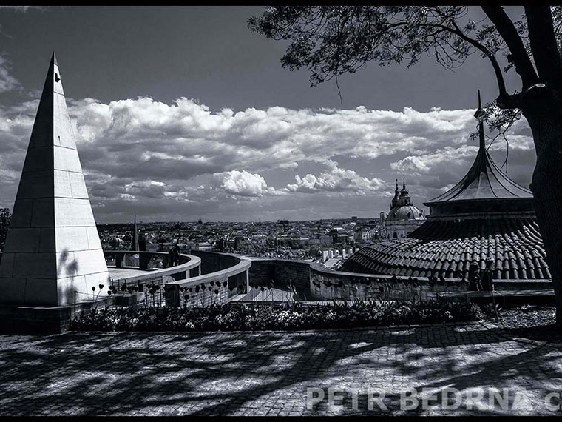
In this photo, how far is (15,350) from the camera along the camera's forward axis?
7.62 m

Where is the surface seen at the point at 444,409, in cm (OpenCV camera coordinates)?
(186, 225, 476)

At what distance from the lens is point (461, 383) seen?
5.45m

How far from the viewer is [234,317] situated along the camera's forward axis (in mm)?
8905

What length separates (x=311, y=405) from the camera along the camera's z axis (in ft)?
16.3

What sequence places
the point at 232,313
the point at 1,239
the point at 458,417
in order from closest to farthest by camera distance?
the point at 458,417 < the point at 232,313 < the point at 1,239

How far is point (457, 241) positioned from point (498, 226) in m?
2.02

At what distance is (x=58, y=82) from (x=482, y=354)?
10.6 meters

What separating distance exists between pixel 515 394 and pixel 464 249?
1039 cm

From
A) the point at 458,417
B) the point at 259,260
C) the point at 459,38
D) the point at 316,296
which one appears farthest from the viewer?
the point at 259,260

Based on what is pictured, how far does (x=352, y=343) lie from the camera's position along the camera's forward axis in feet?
24.6

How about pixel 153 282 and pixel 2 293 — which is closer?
pixel 2 293

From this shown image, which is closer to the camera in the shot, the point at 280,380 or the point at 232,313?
the point at 280,380

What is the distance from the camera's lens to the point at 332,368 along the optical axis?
6.26 metres

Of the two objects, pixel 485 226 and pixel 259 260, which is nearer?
pixel 485 226

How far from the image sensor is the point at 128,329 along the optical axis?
8864 mm

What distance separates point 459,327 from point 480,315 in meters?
0.89

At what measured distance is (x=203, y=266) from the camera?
28.1m

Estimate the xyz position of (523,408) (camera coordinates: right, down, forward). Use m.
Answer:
(2.71, 2.21, 4.70)

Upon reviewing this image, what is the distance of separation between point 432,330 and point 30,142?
987cm

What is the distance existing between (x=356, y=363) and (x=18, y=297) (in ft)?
25.5

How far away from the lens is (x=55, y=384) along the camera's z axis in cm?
589

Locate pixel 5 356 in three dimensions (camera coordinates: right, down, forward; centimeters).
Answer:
(-489, 258, 728)
